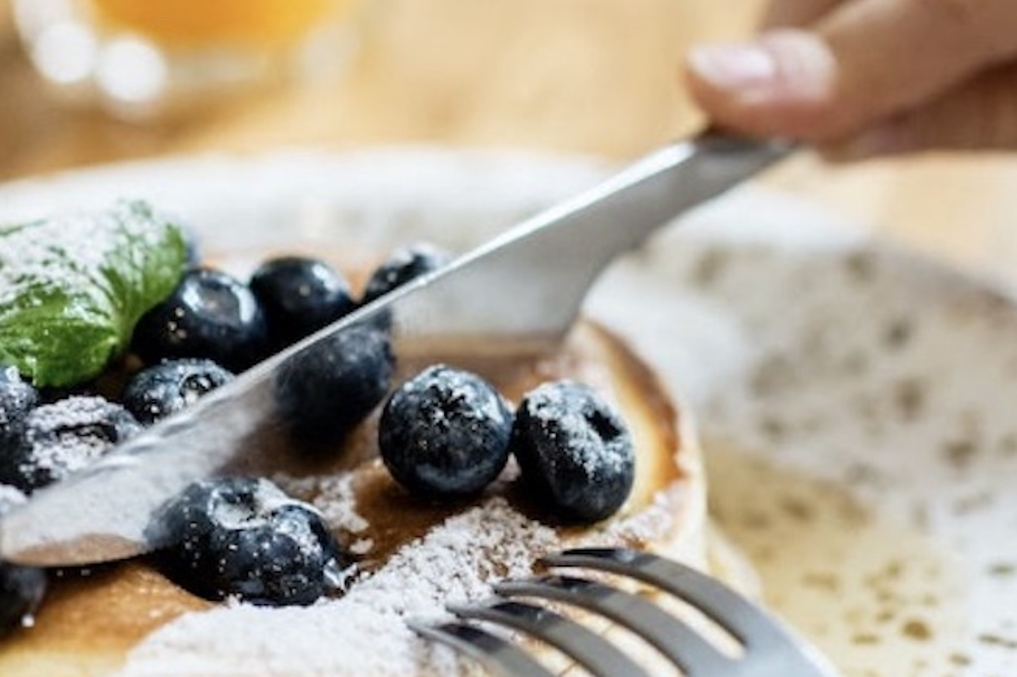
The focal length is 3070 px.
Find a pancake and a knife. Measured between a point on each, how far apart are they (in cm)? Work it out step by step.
Pancake: at (95, 624), depth ~ 32.7 cm
Knife: at (415, 322), depth ~ 36.9 cm
Difference across the image ~ 4.8 cm
Depth difference = 36.9 - 32.7 = 4.2 cm
Distance = sqrt(difference across the image**2 + depth difference**2) = sqrt(4.8**2 + 4.2**2) = 6.4 cm
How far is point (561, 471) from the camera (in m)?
0.35
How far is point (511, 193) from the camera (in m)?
0.46
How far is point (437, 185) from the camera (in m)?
0.46
